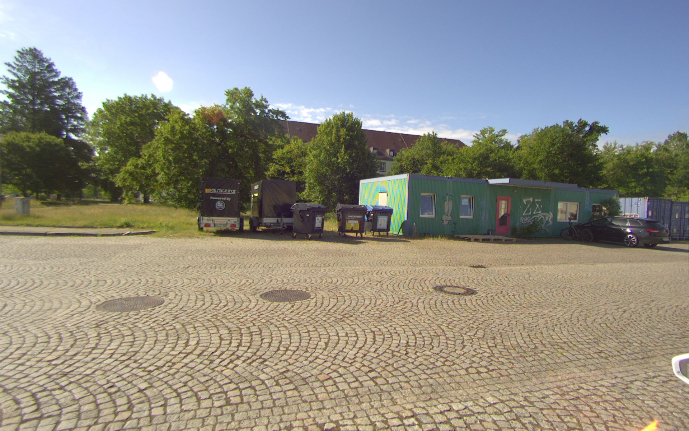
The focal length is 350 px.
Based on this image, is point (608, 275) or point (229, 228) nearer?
point (608, 275)

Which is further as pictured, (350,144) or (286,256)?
(350,144)

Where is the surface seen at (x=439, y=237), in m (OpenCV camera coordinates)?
(4.37, 0.89, 16.71)

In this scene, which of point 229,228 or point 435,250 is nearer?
point 435,250

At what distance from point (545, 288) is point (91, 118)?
66.9 meters

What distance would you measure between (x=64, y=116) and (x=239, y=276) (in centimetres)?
8951

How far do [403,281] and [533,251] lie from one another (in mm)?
8475

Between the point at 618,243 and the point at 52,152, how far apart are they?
73529mm

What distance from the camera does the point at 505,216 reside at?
65.0 ft

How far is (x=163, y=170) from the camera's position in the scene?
99.0 feet

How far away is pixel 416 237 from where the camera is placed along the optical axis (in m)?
16.4

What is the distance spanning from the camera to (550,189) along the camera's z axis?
2098 cm

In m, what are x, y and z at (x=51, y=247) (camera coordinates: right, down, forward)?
(-8.50, 0.80, 10.15)

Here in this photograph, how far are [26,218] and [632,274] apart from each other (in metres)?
23.2

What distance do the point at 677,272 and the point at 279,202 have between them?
1392 centimetres

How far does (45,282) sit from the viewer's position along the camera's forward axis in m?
6.17

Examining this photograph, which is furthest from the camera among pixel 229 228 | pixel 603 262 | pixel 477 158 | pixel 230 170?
pixel 477 158

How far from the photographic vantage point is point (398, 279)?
730cm

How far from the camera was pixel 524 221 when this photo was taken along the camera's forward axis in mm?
20362

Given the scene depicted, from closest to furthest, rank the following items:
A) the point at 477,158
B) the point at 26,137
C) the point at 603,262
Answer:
the point at 603,262 < the point at 477,158 < the point at 26,137

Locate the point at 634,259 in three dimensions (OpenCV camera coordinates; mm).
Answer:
(10376, 1432, 12741)

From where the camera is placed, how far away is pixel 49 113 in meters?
68.4

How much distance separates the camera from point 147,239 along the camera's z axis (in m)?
12.3
